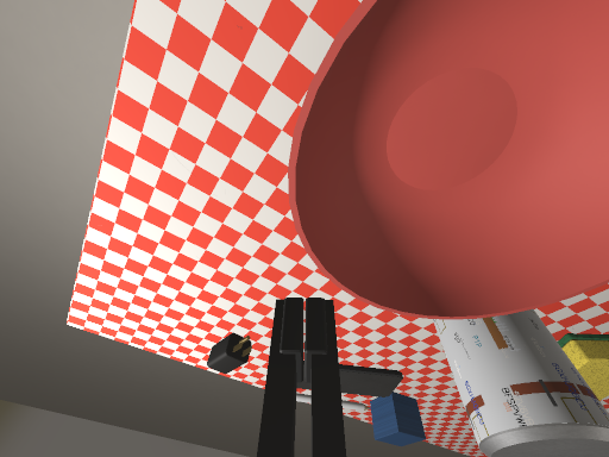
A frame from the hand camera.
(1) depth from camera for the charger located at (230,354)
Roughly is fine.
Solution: 12 inches.
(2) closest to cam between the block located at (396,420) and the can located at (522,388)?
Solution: The can.
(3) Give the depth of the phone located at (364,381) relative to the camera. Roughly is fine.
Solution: 14 inches.
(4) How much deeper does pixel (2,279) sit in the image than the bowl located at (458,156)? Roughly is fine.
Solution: 55 inches.
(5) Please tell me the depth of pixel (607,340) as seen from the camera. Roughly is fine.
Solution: 11 inches.
